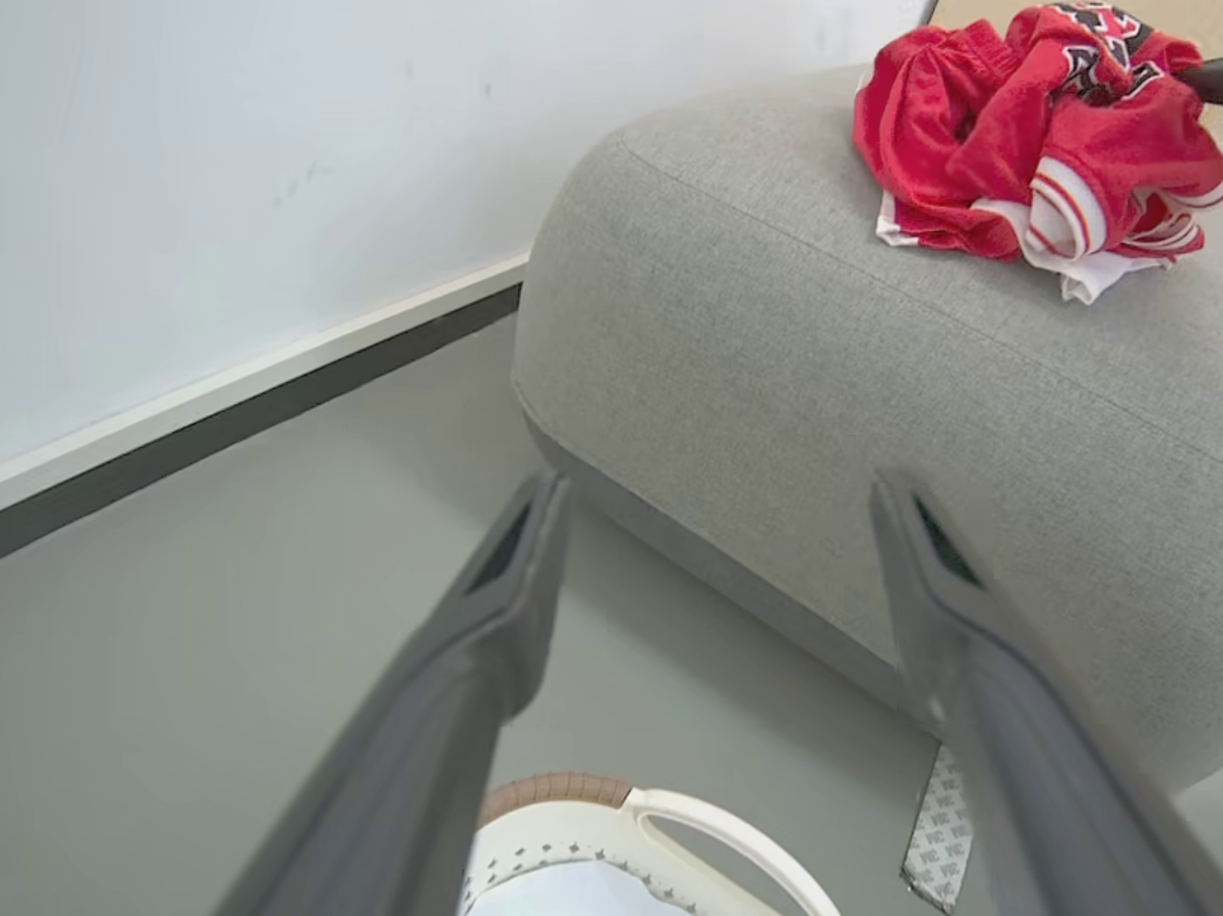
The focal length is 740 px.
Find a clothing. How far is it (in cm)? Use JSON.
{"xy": [1038, 141], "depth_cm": 40.3}
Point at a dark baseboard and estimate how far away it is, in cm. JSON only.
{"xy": [117, 474], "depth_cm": 52.8}
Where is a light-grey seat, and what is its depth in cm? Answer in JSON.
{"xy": [944, 367], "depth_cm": 40.6}
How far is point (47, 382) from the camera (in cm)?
45.8
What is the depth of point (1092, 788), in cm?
6.1
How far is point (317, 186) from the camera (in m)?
0.559
